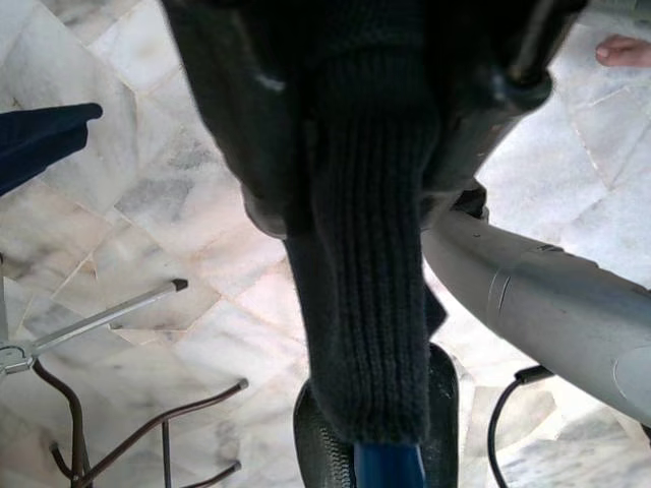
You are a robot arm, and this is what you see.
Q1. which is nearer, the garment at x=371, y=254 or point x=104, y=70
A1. Depth-wise, of the garment at x=371, y=254 and point x=104, y=70, the nearer is the garment at x=371, y=254.

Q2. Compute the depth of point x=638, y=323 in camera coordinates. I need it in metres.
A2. From where the picture was taken, point x=638, y=323 is about 0.228 m away.

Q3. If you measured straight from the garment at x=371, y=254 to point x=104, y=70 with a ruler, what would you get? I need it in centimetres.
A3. In the real scene, the garment at x=371, y=254 and point x=104, y=70 are separated by 88.4 cm, point to point.

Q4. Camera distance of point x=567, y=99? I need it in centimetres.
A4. In camera coordinates, point x=567, y=99 has a depth of 76.4 cm.

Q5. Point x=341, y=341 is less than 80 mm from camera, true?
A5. Yes

